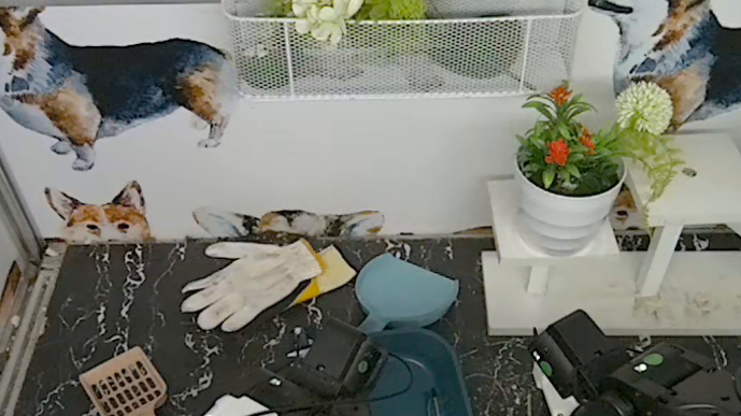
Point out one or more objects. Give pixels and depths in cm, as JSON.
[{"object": "white work glove", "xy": [255, 277], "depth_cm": 116.6}, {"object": "brown slotted scoop", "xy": [129, 388], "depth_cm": 106.8}, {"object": "white potted red flowers", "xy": [568, 172], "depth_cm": 89.1}, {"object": "white stepped stand", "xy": [689, 248], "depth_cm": 123.5}, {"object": "yellow cloth", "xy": [333, 271], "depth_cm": 119.4}, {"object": "blue plastic dustpan scoop", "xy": [390, 291], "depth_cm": 117.0}]
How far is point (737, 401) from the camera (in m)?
0.59
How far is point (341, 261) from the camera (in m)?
1.19
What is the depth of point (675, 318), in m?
1.12
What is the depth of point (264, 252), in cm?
120.2
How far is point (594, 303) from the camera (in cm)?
114.1
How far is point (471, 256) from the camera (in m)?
1.23
